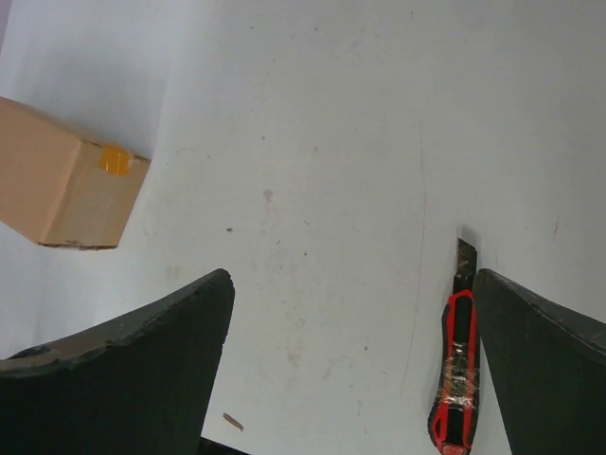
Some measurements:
Distance the end effector must still advance to draw even with the red-and-black utility knife at x=454, y=412? Tell me briefly.
About 0.6 inches along the axis.
State the lateral offset of the red-and-black utility knife at x=454, y=412 with respect to the gripper tips. Answer in a sentence.
That's 3.4 inches right.
I need to center on the box at x=52, y=179. Shift left or right? Tell me briefly.
Confirmed: left.
